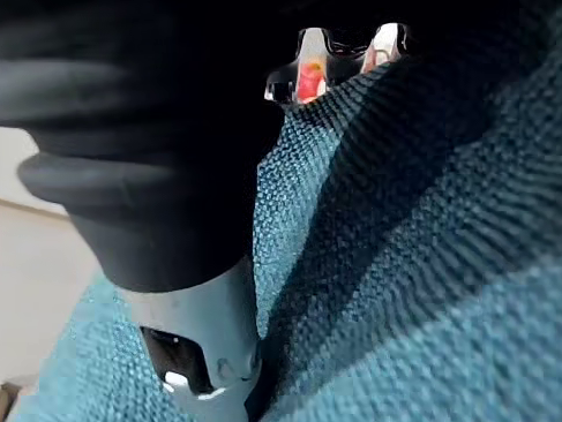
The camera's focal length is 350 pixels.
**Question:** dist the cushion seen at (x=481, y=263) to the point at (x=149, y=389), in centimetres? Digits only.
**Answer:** 8.6

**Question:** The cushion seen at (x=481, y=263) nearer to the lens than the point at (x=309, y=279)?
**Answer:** yes

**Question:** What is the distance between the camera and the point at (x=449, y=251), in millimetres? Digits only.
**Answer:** 62

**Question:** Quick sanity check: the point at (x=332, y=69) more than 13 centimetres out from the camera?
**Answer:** yes

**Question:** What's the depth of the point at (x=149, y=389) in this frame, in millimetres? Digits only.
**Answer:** 93

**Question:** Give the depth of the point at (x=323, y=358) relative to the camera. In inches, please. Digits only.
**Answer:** 2.8

